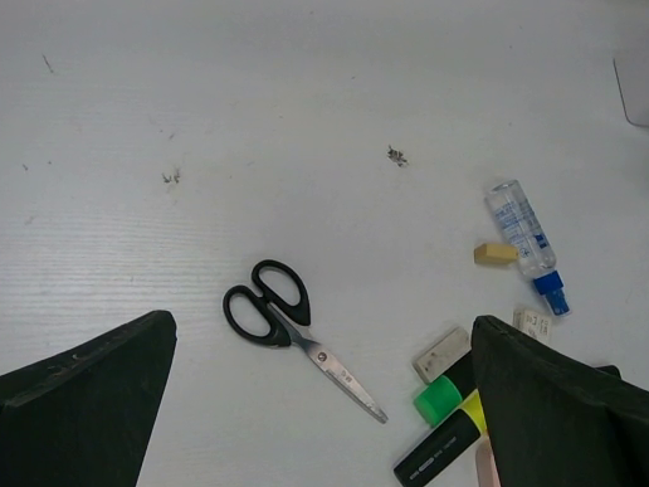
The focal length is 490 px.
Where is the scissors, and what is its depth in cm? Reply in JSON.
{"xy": [283, 316], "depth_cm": 37.9}
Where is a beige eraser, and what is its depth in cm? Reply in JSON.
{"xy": [496, 253], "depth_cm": 42.9}
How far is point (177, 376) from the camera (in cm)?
34.9
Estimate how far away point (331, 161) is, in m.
0.431
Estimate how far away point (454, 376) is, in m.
0.393
